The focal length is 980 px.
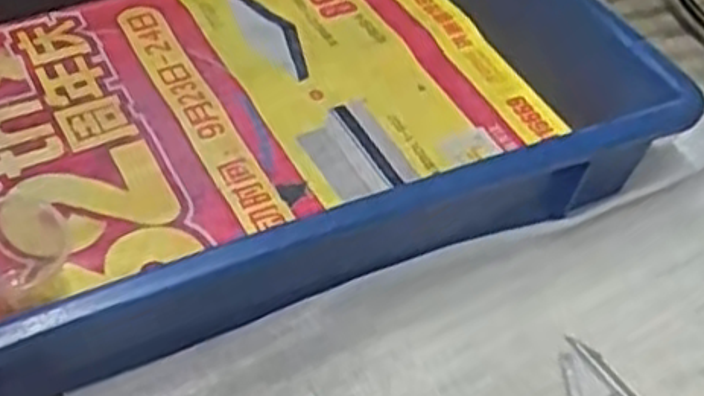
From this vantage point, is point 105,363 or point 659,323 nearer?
point 105,363

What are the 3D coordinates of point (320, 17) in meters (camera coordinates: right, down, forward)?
(-0.021, -0.111, 0.606)

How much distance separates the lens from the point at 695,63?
0.624m

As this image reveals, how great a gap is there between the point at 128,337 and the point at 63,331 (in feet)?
0.142

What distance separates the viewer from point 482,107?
575 millimetres

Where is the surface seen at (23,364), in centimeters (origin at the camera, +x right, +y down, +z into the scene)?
(-12.9, 6.5, 36.8)

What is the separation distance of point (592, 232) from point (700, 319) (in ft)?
0.214

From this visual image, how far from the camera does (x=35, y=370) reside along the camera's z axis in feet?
1.252

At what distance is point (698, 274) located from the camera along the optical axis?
20.29 inches

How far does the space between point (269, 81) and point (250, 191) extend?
0.083 meters

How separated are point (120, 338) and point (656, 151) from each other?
311 mm

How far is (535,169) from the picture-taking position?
18.31 inches

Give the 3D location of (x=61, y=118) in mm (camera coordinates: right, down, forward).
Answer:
(-160, -44, 522)

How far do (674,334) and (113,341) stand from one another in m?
0.268

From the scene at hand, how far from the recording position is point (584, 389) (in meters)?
0.461

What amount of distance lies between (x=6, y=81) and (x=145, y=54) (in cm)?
8.1

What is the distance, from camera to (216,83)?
22.03 inches

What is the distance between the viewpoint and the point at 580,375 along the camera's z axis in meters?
0.467

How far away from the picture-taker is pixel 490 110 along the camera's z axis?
575 mm
